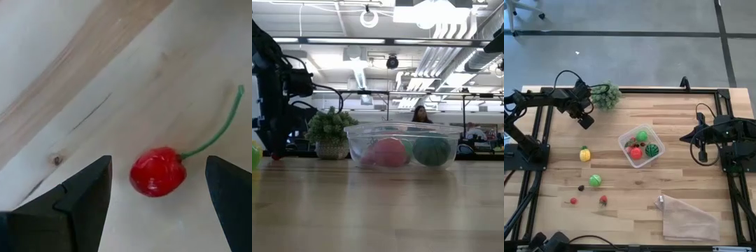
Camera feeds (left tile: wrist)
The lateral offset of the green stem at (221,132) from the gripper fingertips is 3 centimetres to the right.
